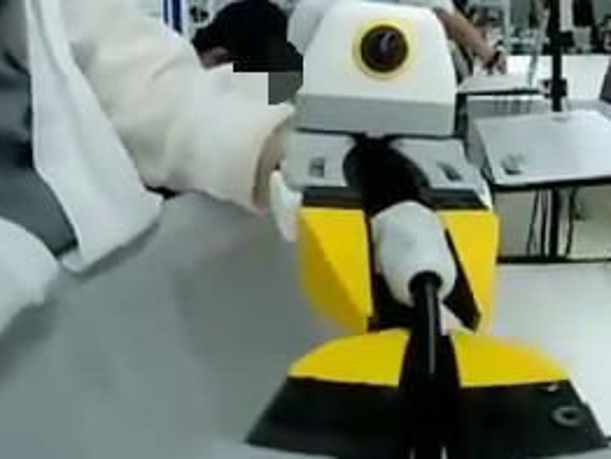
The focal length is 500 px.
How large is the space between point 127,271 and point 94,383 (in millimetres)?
71

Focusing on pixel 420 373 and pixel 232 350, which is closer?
pixel 420 373

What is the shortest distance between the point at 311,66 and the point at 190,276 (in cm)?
16.4

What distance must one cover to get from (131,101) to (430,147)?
239 millimetres

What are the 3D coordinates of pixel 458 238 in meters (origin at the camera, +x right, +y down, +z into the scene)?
(0.047, 0.004, 0.149)

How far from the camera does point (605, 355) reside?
16.65 inches

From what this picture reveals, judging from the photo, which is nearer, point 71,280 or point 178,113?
point 71,280

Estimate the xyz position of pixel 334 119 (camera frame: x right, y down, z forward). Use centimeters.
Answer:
(1.3, -5.1, 22.7)

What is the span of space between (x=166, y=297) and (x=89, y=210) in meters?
0.071

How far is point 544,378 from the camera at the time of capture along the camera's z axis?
86mm

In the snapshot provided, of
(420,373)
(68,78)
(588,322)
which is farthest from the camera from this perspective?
(588,322)

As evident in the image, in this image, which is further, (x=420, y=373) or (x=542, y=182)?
(x=542, y=182)

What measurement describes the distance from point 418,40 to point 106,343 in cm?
22.6

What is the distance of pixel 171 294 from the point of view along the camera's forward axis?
0.299 m

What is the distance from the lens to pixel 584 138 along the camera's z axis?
0.633 metres

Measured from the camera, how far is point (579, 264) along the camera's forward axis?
1.941ft

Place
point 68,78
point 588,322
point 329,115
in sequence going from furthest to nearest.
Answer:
point 588,322
point 68,78
point 329,115

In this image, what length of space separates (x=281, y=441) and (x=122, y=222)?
22.6 cm

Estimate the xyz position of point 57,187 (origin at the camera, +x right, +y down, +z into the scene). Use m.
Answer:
(-0.137, -0.014, 0.245)

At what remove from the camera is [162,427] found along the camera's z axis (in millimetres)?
259

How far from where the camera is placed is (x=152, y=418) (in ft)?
0.841

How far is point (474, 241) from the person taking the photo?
0.148m

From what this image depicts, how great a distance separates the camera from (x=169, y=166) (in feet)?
1.149
